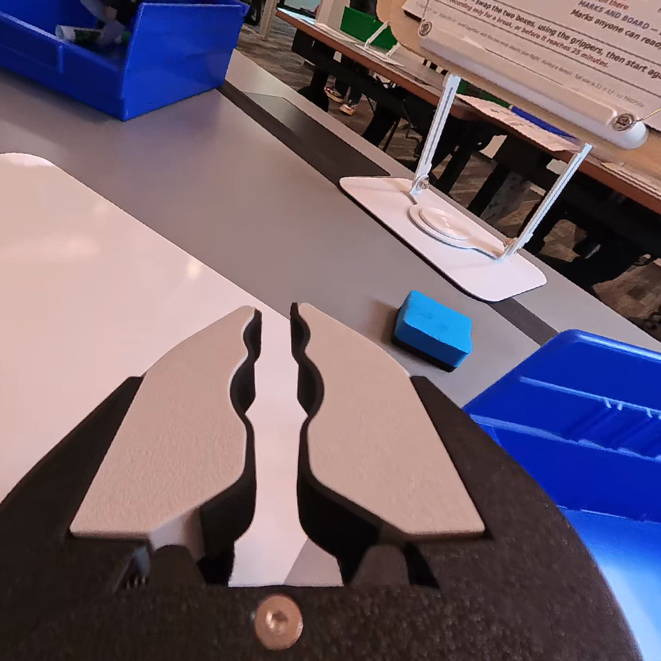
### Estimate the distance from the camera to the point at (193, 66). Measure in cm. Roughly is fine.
The camera is 47 cm from the point at (193, 66).

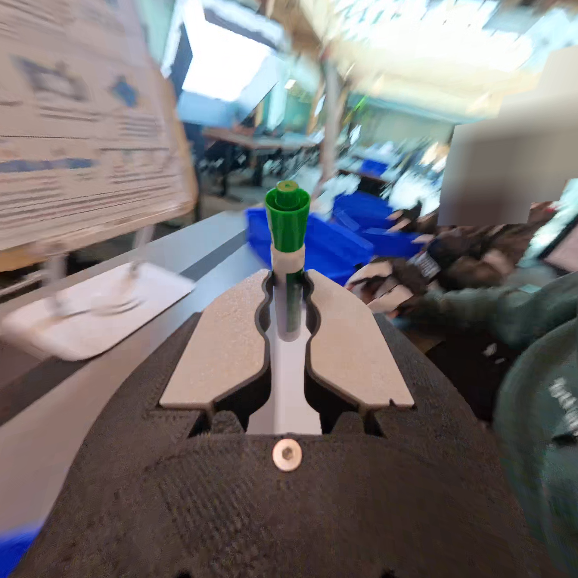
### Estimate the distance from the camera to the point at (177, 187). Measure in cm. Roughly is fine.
The camera is 42 cm from the point at (177, 187).

